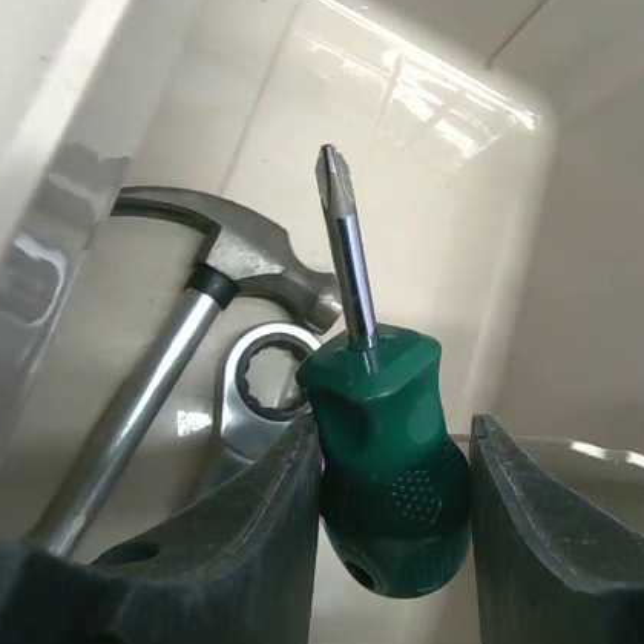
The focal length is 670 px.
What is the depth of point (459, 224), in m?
0.252
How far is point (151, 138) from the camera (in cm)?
21.0
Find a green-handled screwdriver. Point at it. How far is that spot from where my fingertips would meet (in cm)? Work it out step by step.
Where the fingertips would meet: at (370, 421), depth ~ 14.9 cm
Green-handled screwdriver: at (393, 489), depth ~ 12.4 cm
Ahead = object depth - fingertip depth = 12.4 - 14.9 = -2.5 cm
Right of the fingertips ~ 0.5 cm
Down from the fingertips ~ 1.0 cm
Total distance = sqrt(ahead**2 + right**2 + down**2) = sqrt((-2.5)**2 + 0.5**2 + 1.0**2) = 2.7 cm
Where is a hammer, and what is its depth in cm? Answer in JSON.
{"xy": [249, 266], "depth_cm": 21.1}
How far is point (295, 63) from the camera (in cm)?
23.3
